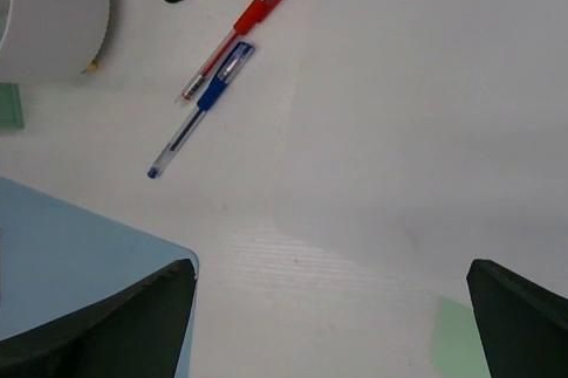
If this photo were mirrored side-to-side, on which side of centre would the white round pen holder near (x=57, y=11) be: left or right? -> Right.
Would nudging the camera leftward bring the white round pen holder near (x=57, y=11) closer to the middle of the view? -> Yes.
